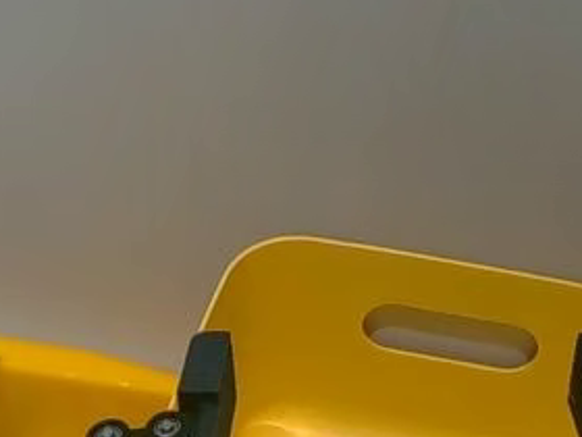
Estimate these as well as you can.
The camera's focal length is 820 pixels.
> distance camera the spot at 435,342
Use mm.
approximately 383 mm
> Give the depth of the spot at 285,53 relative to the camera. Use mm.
approximately 300 mm
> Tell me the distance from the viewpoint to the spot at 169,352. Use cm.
approximately 42.6 cm
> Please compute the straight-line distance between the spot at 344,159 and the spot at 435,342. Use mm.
approximately 110 mm
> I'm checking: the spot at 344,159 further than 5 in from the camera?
yes
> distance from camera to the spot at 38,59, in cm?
approximately 32.4 cm
